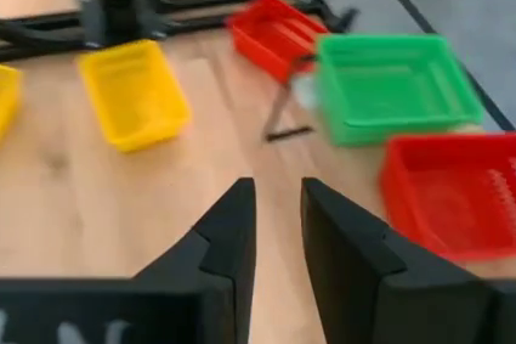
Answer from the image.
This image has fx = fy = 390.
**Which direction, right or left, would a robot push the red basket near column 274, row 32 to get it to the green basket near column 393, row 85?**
right

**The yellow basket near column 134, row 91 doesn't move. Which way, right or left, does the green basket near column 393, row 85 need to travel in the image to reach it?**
left

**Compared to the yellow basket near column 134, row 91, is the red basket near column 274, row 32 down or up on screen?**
up

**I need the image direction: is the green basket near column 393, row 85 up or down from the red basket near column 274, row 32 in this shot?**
down

